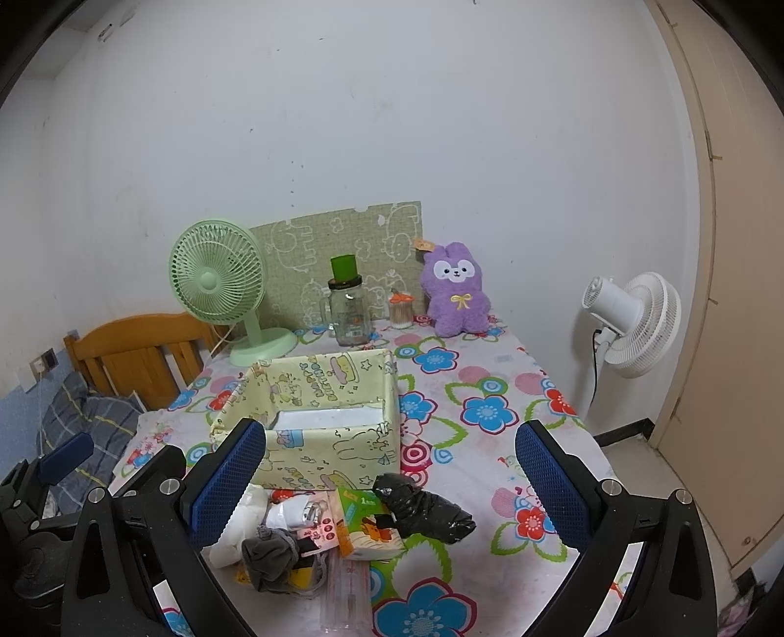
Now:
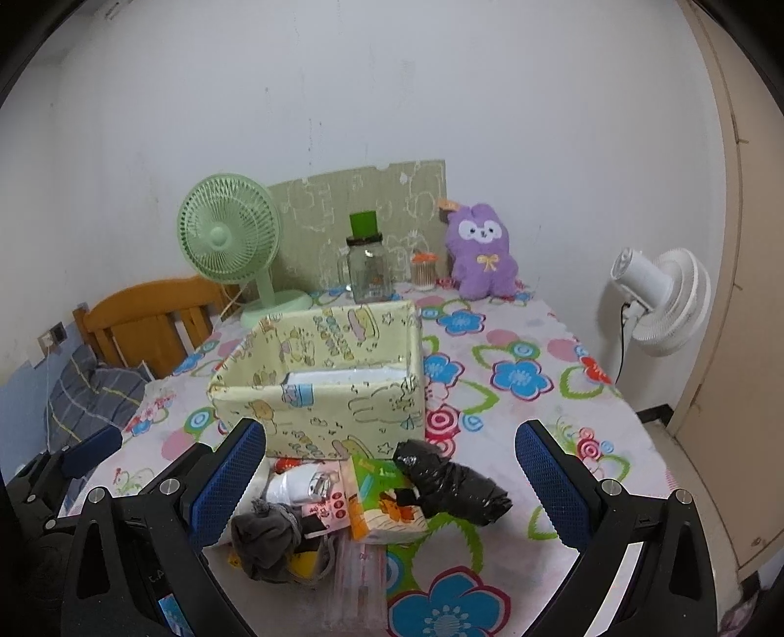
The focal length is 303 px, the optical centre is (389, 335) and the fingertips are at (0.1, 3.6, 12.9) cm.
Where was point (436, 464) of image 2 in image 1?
[408, 494]
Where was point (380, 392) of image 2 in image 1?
[359, 435]
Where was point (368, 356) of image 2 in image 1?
[349, 398]
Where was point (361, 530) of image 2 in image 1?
[347, 549]
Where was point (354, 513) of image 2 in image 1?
[341, 535]
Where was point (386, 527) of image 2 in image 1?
[367, 546]
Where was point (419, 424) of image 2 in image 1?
[394, 460]
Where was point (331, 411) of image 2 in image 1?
[318, 451]
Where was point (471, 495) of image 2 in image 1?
[438, 519]
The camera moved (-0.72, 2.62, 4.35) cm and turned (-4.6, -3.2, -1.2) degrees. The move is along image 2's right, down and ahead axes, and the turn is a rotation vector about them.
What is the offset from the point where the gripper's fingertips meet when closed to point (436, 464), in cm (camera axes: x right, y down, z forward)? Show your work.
Match in image 1: (408, 494)
Lens distortion: too large to triangulate
Estimated depth ≈ 21.7 cm
Right of the camera ≈ 3.6 cm
Down from the camera ≈ 10.0 cm
Offset = (right, down, depth) - fingertips = (3.6, 10.0, 21.7) - (0.1, 3.6, 12.9) = (3.5, 6.4, 8.8) cm
Would closing now pinch that exact spot? no
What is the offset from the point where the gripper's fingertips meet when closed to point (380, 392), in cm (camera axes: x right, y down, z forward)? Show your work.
Match in image 1: (359, 435)
Lens distortion: too large to triangulate
Estimated depth ≈ 22.7 cm
Right of the camera = (x - centre x) · depth / focal length = (380 - 389) · 22.7 / 303 = -0.7 cm
Down from the camera = (y - centre y) · depth / focal length = (392 - 335) · 22.7 / 303 = 4.3 cm
Offset = (right, down, depth) - fingertips = (-0.7, 4.3, 22.7) - (0.1, 3.6, 12.9) = (-0.8, 0.7, 9.8) cm
Would closing now pinch that exact spot? no
